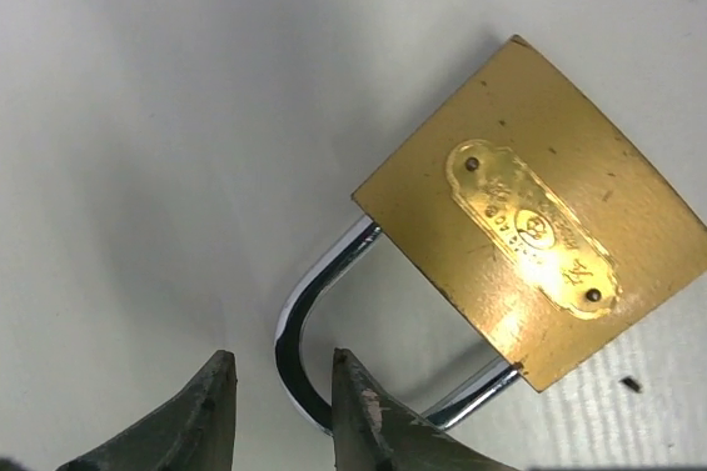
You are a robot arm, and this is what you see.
Prompt: Is the padlock at (537, 249) to the gripper's left or to its right?
(A) right
(B) left
Response: A

Prompt: Can you tell how far the padlock at (537, 249) is from the camera?
(A) 4 centimetres
(B) 7 centimetres
(C) 12 centimetres
(D) 20 centimetres
Response: C

